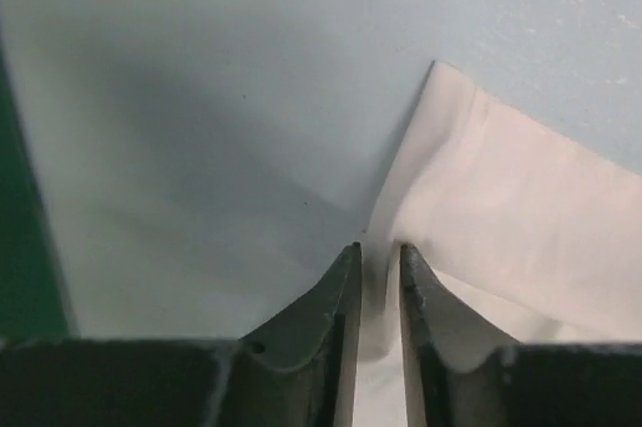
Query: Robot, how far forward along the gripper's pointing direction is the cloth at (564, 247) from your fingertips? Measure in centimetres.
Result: 1.1 cm
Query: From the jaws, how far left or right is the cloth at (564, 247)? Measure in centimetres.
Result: right: 6.3 cm
